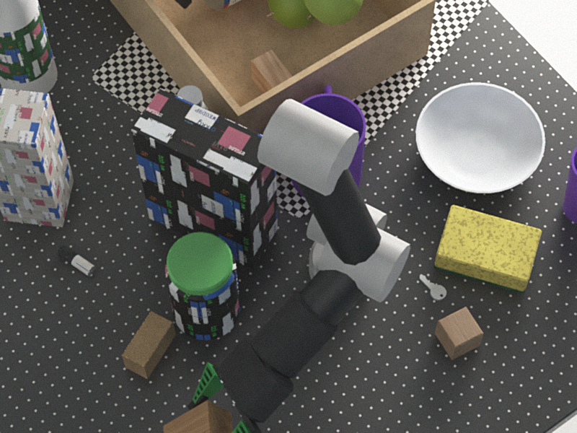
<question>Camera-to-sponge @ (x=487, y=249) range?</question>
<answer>1.60 metres.</answer>
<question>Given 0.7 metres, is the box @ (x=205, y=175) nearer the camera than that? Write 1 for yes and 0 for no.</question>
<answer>0</answer>
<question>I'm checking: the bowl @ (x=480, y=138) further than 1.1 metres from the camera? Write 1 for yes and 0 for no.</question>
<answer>1</answer>
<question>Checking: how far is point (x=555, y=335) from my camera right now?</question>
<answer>1.59 metres.</answer>
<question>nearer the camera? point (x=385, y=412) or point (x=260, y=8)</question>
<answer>Point (x=385, y=412).</answer>
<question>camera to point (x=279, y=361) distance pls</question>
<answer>1.32 metres.</answer>
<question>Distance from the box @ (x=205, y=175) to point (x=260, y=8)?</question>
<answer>0.41 metres.</answer>
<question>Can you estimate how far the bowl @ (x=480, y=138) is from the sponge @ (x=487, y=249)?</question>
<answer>0.18 metres.</answer>
